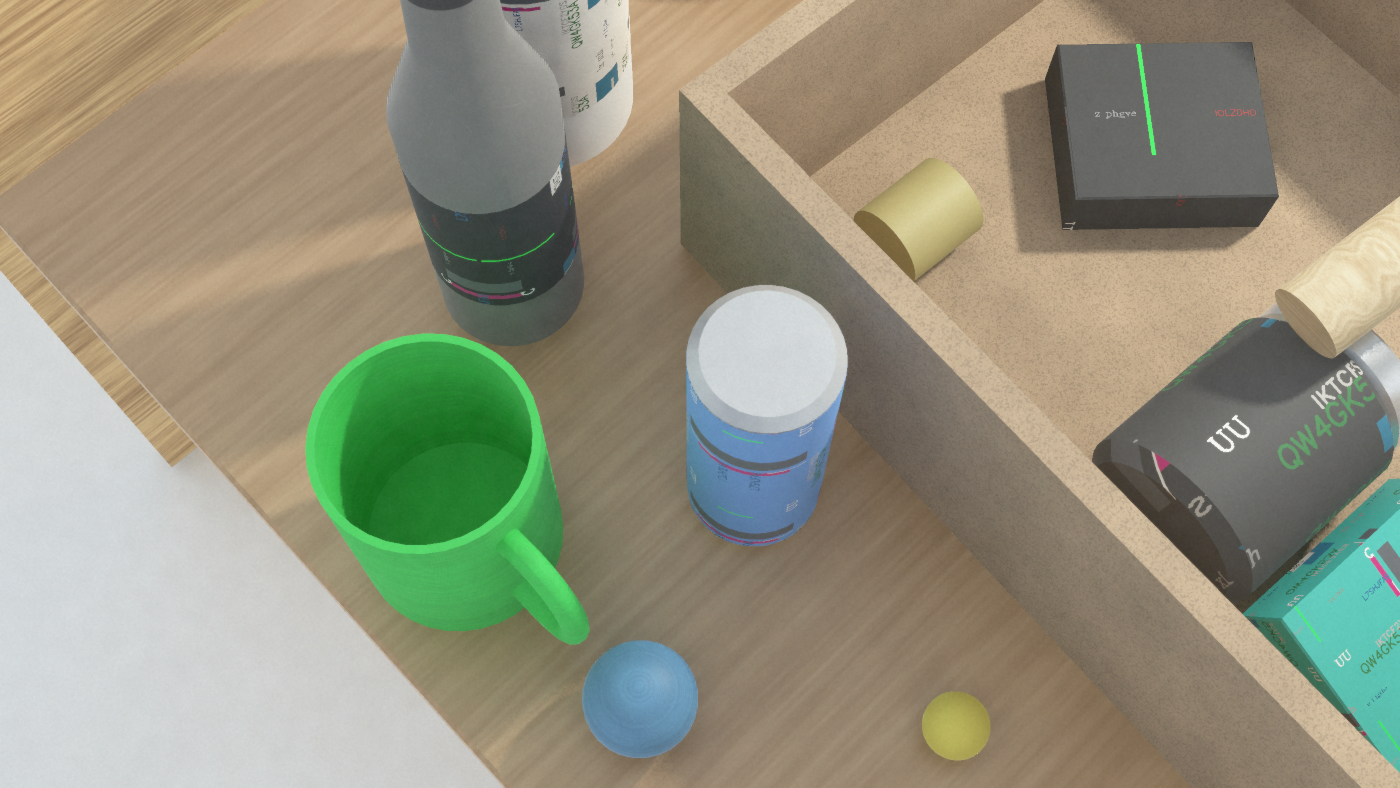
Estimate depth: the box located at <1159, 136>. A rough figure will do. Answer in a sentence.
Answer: The estimated depth of the box located at <1159, 136> from the camera is 69 cm.
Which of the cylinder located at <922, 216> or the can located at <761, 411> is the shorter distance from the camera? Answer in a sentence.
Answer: Looking at the cylinder located at <922, 216> and the can located at <761, 411>, what sits nearer the lens is the can.
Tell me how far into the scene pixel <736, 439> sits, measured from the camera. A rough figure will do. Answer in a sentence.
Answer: From the viewpoint of this photo, pixel <736, 439> is 54 cm away.
